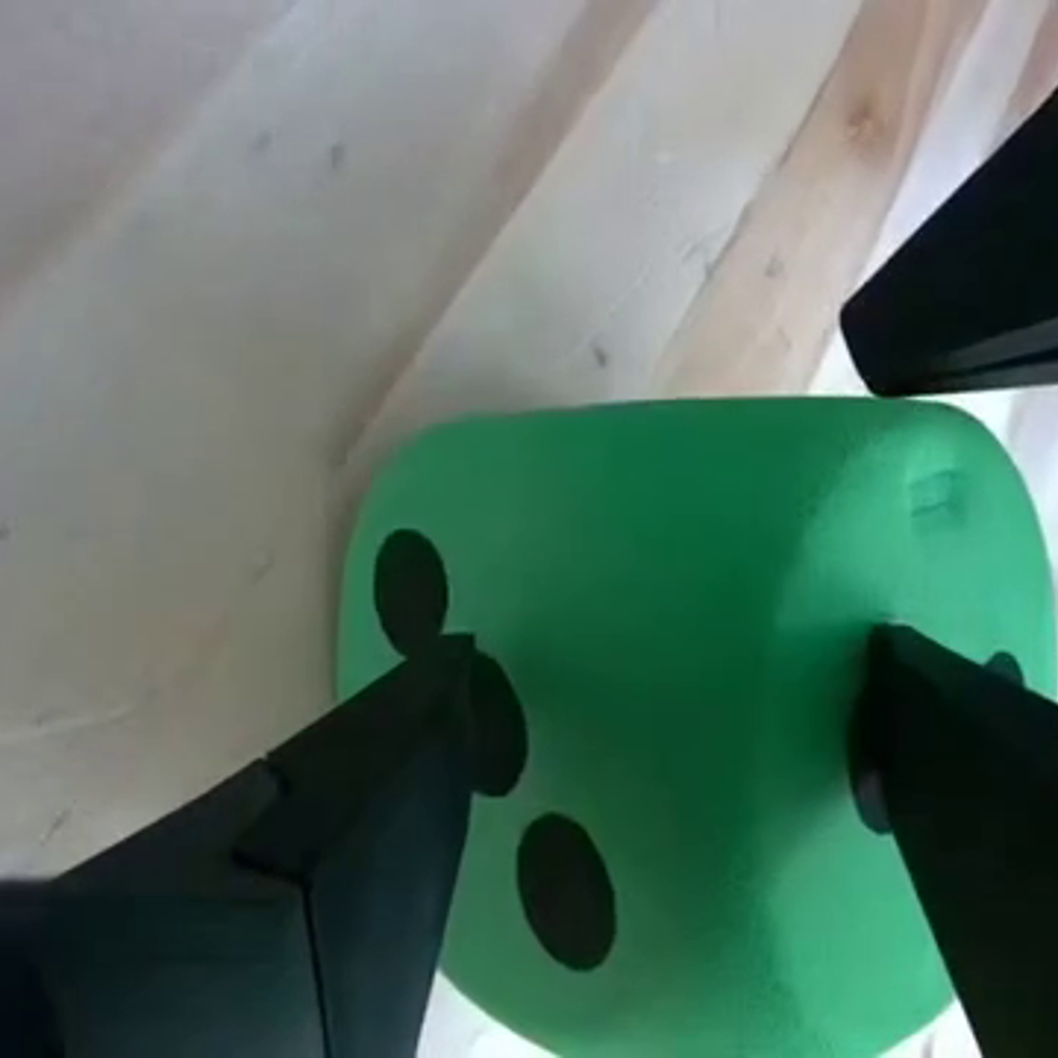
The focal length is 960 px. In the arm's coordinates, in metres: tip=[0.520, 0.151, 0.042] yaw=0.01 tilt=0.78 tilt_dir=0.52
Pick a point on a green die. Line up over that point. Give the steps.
Green die: pixel (674, 545)
Going straight down, the gripper lands at: (694, 687)
Offset right in the picture ≈ -0.011 m
Offset up in the picture ≈ 0.017 m
Picture right, in the arm's axes = (cos(yaw), sin(yaw)) = (cos(0.01), sin(0.01)) = (1.000, 0.010)
Picture up, in the arm's axes = (-sin(yaw), cos(yaw)) = (-0.010, 1.000)
Move = offset right * picture right + offset up * picture up = -0.011 * (1.000, 0.010) + 0.017 * (-0.010, 1.000) = (-0.011, 0.017) m
New position = tip + move = (0.520, 0.151) + (-0.011, 0.017) = (0.509, 0.168) m
Distance to move = sqrt((-0.011)^2 + 0.017^2) = 0.02025 m
Already lined up (within 0.02 m)? 0.02025 >= 0.02, so no
